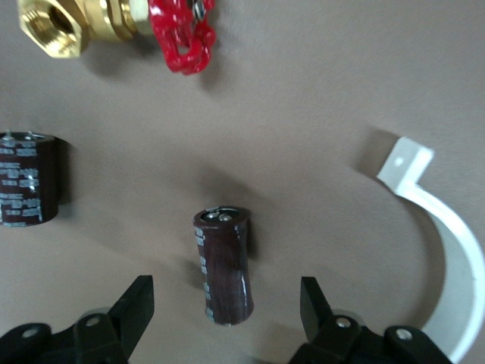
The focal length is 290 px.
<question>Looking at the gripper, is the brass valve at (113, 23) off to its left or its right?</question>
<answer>Left</answer>
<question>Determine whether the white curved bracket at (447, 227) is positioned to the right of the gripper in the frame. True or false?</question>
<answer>True</answer>
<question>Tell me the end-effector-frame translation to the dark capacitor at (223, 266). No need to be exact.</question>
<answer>Left by 0 cm / up by 2 cm / back by 1 cm</answer>
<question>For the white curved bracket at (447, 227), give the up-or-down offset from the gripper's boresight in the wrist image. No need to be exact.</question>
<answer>Up by 4 cm</answer>
